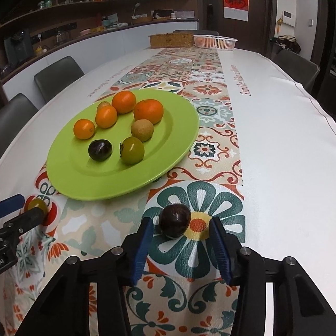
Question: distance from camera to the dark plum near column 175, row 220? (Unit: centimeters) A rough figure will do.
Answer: 12

